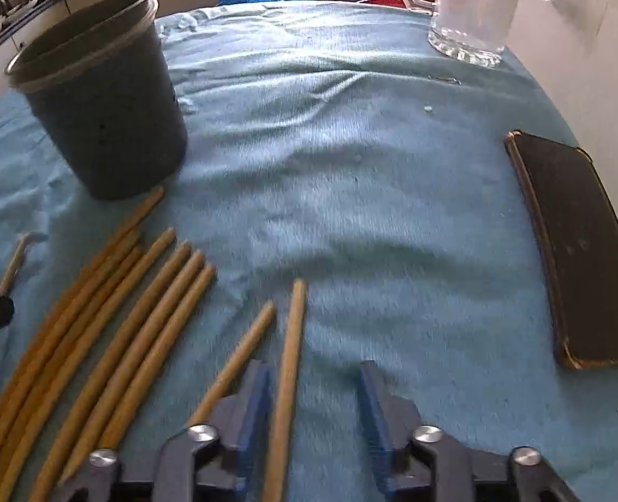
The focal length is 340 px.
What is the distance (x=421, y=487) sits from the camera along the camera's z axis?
0.061 meters

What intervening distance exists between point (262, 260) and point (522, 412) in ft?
0.443

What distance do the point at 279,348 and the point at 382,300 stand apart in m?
0.048

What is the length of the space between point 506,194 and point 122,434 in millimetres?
230

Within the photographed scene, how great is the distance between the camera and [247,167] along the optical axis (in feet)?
0.587

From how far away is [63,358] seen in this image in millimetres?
120

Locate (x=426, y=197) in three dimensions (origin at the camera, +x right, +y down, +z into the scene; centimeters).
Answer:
(6.2, -2.9, 16.8)

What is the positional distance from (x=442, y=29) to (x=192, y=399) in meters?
0.358

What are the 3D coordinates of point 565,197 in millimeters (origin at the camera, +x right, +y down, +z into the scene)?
(158, -38, 161)

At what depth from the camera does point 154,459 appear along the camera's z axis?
2.67 inches

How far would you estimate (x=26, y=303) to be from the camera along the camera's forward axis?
0.455ft

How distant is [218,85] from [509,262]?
22.9 cm

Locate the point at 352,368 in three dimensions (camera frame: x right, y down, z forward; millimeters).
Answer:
(17, 45, 124)

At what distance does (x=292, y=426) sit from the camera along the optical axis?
0.370 ft

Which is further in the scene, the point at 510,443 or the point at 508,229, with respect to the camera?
the point at 508,229

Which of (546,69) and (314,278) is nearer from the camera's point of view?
(314,278)

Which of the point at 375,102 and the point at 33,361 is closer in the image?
the point at 33,361

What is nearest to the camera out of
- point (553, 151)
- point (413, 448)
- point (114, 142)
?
point (413, 448)

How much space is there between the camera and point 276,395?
0.388ft

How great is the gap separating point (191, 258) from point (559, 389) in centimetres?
18.3

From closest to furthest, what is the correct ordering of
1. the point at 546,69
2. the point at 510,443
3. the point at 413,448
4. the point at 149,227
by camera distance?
1. the point at 413,448
2. the point at 510,443
3. the point at 149,227
4. the point at 546,69

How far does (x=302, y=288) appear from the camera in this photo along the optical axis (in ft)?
0.459

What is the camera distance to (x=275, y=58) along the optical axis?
0.246 meters
